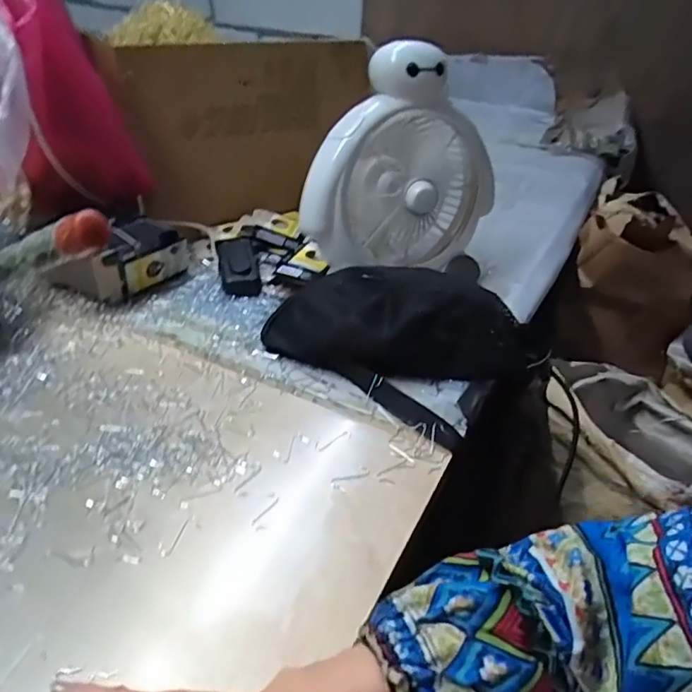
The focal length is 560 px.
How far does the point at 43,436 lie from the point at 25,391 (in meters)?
0.07

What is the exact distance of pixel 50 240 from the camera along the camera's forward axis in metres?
0.39

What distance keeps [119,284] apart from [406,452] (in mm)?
392

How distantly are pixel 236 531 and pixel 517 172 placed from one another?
0.98m

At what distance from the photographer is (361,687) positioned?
287mm

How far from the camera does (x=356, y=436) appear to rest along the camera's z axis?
0.51m

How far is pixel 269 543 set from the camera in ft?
1.36

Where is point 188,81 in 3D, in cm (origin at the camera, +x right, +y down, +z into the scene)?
(-19.4, -32.5, 68.8)

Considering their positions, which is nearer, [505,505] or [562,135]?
[505,505]

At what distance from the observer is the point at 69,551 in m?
0.40

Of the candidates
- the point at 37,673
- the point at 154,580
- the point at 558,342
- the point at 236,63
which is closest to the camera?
the point at 37,673

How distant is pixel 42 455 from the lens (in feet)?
1.56

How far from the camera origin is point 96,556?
0.40 meters

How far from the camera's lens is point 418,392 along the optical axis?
21.35 inches

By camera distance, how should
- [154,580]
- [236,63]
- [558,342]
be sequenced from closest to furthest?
1. [154,580]
2. [236,63]
3. [558,342]

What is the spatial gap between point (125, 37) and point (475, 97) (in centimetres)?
101.7

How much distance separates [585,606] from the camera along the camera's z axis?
29.5 cm

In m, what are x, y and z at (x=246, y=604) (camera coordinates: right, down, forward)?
(-0.067, 0.174, 0.377)

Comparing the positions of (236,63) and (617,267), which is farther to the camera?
(617,267)

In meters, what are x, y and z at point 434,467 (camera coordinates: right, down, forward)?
(0.076, 0.104, 0.478)

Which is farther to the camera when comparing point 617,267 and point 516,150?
point 516,150

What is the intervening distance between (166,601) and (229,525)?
70 mm

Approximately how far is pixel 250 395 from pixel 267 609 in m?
0.21
